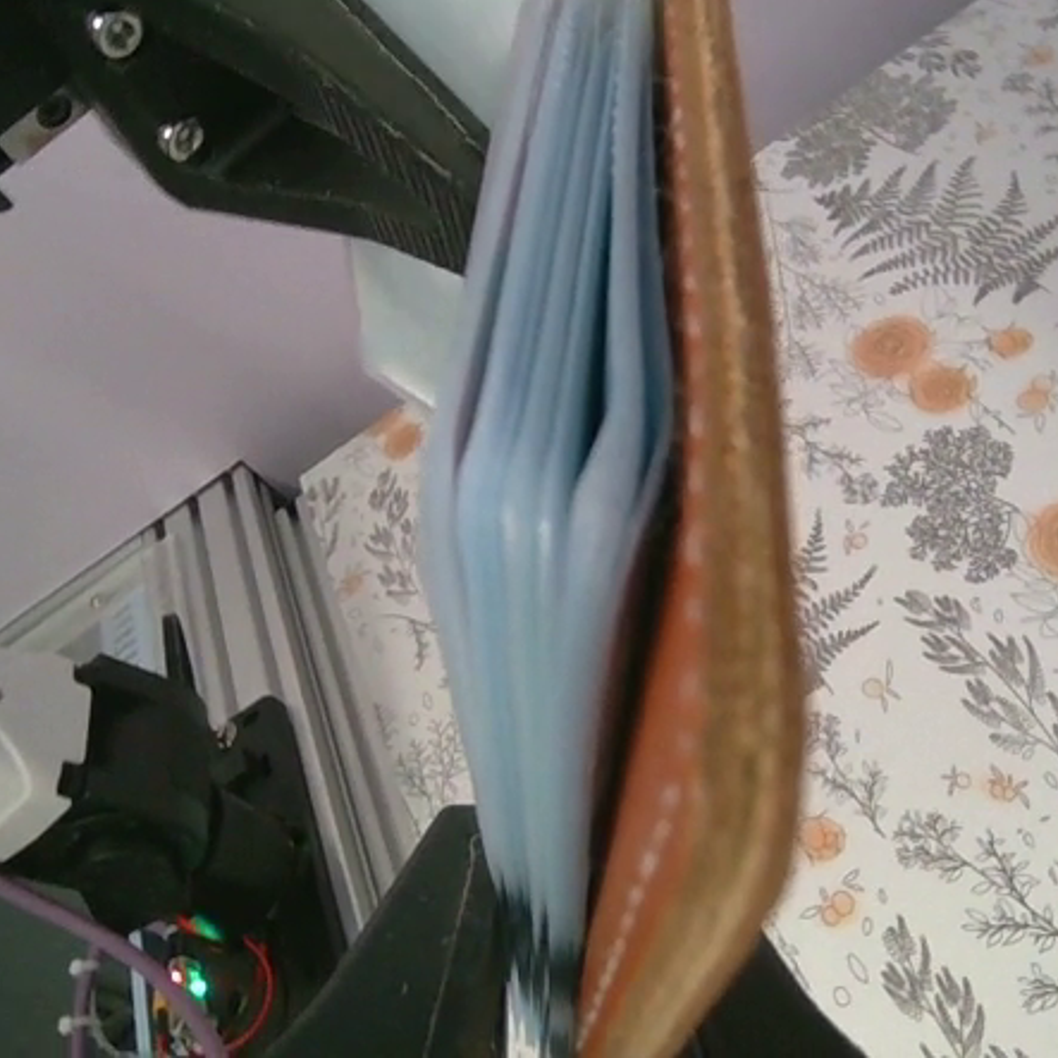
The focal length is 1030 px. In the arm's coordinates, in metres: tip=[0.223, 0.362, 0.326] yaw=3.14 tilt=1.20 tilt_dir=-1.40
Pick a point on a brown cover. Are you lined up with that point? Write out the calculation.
Brown cover: pixel (715, 758)
Spot straight below the gripper: below the picture
Error right in the picture ≈ 0.022 m
Error up in the picture ≈ -0.007 m, ignoring height (the point only appears above the landing spot because of the viewpoint)
Picture right, in the arm's axes = (cos(yaw), sin(yaw)) = (cos(3.14), sin(3.14)) = (-1.000, 0.002)
Picture up, in the arm's axes = (-sin(yaw), cos(yaw)) = (-0.002, -1.000)
Move = error right × picture right + error up × picture up = 0.022 × (-1.000, 0.002) + (-0.007) × (-0.002, -1.000) = (-0.022, 0.007) m
New position = tip + move = (0.223, 0.362) + (-0.022, 0.007) = (0.201, 0.369) m
Distance to move = √((-0.022)² + 0.007²) = 0.023 m
Lined up (within 0.02 m)? 0.023 ≥ 0.02, so no
